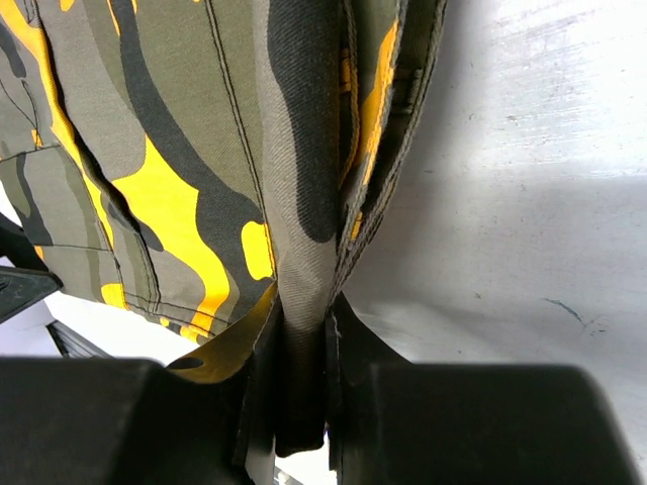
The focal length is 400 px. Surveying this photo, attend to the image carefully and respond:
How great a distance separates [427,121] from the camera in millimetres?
122

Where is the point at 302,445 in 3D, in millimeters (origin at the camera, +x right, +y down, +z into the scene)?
(-6, 55, 109)

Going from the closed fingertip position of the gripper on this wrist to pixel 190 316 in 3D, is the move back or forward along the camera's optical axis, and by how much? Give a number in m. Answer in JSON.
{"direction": "forward", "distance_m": 0.059}

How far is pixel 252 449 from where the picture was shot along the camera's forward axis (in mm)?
69

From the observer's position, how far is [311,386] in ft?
0.359

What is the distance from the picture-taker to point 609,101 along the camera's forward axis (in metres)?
0.091

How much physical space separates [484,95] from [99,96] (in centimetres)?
16.6

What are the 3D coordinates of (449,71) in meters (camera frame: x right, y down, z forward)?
(0.036, -0.050, 0.111)

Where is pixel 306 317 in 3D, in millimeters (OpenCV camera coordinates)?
(-5, 19, 106)

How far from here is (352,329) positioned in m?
0.099

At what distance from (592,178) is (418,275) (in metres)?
0.065

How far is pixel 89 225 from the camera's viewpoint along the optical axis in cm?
25.4

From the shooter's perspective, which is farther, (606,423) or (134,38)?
(134,38)

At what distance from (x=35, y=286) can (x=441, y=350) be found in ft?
1.056

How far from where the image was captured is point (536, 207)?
0.366 ft

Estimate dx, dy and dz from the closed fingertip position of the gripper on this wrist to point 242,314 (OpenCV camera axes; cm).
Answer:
(-3.1, 1.4, 3.3)

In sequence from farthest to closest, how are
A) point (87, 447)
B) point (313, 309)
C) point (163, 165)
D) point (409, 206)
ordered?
point (163, 165), point (409, 206), point (313, 309), point (87, 447)

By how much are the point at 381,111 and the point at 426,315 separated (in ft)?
0.286

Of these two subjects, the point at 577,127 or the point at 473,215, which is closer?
the point at 577,127

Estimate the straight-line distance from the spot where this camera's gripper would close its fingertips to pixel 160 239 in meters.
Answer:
0.095

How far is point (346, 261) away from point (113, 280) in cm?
20.9

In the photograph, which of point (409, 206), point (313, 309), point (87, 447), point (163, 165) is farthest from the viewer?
point (163, 165)

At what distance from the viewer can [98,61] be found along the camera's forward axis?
6.75 inches

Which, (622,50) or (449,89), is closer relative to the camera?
(622,50)

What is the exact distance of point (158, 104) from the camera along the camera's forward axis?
0.159m

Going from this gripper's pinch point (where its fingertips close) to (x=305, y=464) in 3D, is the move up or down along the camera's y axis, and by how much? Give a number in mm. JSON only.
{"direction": "down", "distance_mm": 141}

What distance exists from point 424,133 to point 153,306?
0.606 ft
